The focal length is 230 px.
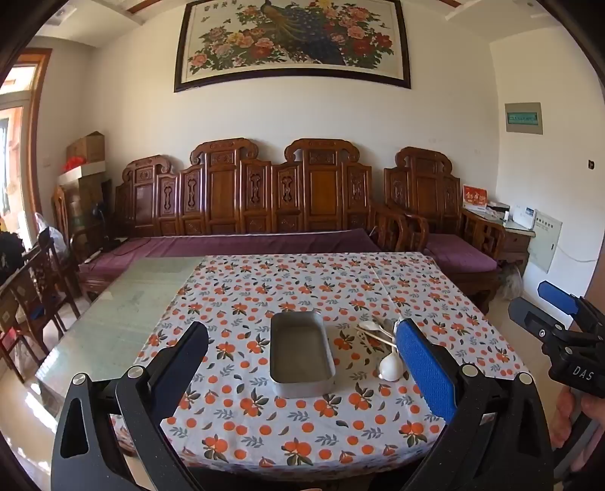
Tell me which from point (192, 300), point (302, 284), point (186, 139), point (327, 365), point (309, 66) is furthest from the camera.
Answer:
point (186, 139)

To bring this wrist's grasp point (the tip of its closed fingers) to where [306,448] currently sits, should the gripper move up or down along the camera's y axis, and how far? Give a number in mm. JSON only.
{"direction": "down", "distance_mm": 279}

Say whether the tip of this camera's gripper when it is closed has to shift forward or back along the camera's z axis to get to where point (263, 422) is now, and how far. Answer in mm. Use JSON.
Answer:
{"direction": "forward", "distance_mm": 202}

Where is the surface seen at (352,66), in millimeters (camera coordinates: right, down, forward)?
(359, -1371, 1222)

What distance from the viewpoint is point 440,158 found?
146.7 centimetres

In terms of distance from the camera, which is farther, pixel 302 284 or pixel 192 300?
pixel 302 284

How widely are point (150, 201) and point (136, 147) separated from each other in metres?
0.52

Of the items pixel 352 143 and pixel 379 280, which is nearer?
pixel 379 280

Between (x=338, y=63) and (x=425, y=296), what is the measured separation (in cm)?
161.3

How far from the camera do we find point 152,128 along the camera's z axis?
136.4cm

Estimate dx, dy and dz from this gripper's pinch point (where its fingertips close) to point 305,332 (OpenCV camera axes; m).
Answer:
(0.009, 0.152, 0.421)

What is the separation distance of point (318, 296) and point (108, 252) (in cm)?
157.0

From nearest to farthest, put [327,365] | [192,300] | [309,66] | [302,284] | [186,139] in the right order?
[327,365], [192,300], [302,284], [309,66], [186,139]

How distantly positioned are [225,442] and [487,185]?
7.992ft

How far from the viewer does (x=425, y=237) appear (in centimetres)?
104.3

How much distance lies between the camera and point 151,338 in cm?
49.5

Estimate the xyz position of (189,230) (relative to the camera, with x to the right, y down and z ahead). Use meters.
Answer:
(-0.833, -0.193, 1.567)

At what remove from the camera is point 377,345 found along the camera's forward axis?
506 mm

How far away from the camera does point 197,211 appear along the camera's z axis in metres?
1.54

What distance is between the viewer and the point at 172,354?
0.266 feet

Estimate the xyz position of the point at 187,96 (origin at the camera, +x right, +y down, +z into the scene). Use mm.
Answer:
(-866, -1219, 1288)

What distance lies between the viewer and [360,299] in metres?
0.68

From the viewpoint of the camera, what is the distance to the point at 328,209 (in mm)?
1561

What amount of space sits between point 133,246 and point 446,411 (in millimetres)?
1827

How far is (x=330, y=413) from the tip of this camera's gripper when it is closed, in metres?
0.34

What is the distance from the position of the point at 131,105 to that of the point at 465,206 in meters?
2.95

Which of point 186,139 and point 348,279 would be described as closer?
point 348,279
